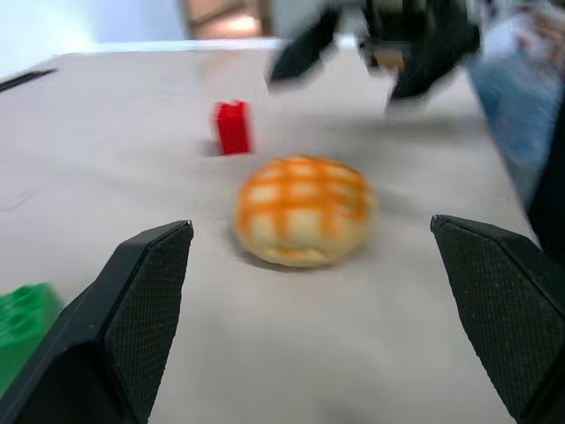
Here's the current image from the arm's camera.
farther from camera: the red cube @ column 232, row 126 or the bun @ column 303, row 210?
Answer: The red cube is deeper.
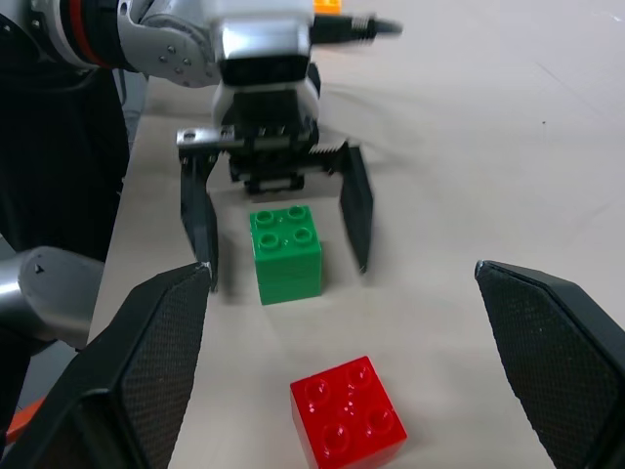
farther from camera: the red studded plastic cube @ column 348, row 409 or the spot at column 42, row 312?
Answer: The spot at column 42, row 312 is deeper.
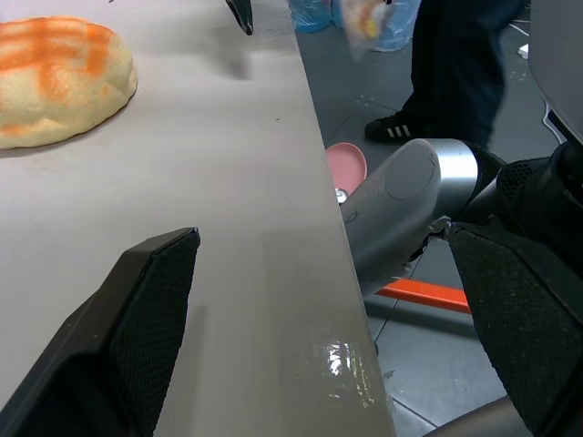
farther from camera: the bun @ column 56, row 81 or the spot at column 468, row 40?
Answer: The spot at column 468, row 40 is deeper.
